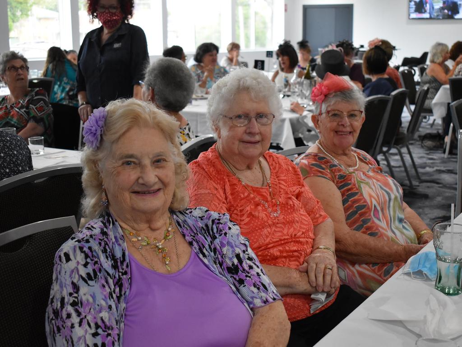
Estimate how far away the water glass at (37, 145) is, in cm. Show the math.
Endpoints: (36, 136), (36, 155)
Real size ≈ 11.4 cm
Apparent size = 155 − 136 = 19 px
Focal length ≈ 520 px
Distance = focal length × real size / apparent size = 520 × 11.4 / 19 = 312.0 cm
